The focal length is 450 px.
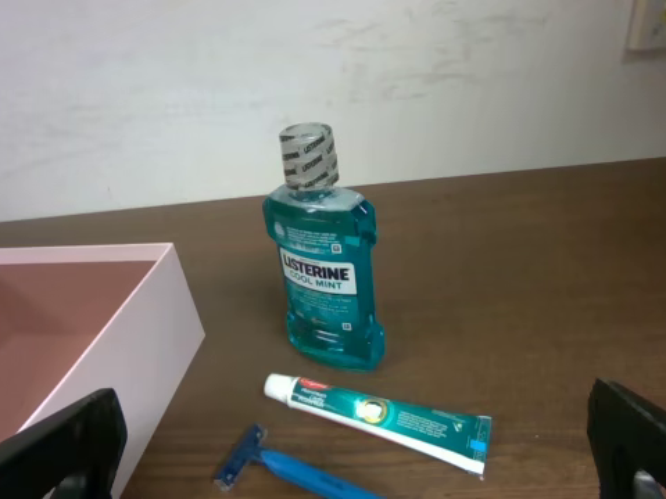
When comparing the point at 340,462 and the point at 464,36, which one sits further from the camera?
the point at 464,36

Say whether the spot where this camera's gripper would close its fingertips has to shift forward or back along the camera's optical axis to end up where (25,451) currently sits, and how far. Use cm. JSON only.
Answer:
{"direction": "back", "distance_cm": 2.7}

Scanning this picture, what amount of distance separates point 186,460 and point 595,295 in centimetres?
33.3

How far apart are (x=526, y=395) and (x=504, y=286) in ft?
0.401

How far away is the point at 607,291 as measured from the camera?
14.55 inches

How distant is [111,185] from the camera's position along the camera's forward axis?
0.639 meters

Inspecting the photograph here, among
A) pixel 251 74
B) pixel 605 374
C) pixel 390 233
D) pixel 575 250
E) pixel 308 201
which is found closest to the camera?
pixel 308 201

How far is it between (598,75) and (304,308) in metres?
0.477

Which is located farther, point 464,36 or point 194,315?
point 464,36

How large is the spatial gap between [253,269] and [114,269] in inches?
5.79

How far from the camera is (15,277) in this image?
37.1 centimetres

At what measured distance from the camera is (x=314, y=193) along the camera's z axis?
0.871ft

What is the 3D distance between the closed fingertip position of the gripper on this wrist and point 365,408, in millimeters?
196

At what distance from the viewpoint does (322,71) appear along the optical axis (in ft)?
1.797

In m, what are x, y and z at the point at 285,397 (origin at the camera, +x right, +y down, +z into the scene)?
(-0.032, 0.098, 0.300)

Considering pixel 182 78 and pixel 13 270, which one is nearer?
pixel 13 270

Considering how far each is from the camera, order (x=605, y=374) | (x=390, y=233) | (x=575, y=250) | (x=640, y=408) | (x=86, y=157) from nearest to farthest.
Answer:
(x=640, y=408)
(x=605, y=374)
(x=575, y=250)
(x=390, y=233)
(x=86, y=157)

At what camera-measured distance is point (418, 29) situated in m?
0.517

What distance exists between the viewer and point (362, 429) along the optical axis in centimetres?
27.6

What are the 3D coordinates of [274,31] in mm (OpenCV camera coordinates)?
(-69, -256, 526)

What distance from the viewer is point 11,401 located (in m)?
0.344

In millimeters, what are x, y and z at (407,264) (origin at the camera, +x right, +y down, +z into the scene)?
(73, 14, 441)

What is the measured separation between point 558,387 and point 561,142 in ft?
1.295

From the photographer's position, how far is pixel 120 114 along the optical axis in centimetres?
58.6

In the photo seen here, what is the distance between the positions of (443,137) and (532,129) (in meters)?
0.113

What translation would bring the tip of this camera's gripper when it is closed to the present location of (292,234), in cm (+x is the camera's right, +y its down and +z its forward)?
(-2.6, -4.3, 18.3)

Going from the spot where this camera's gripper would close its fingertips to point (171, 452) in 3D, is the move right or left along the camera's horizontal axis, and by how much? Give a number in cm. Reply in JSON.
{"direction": "left", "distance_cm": 10.5}
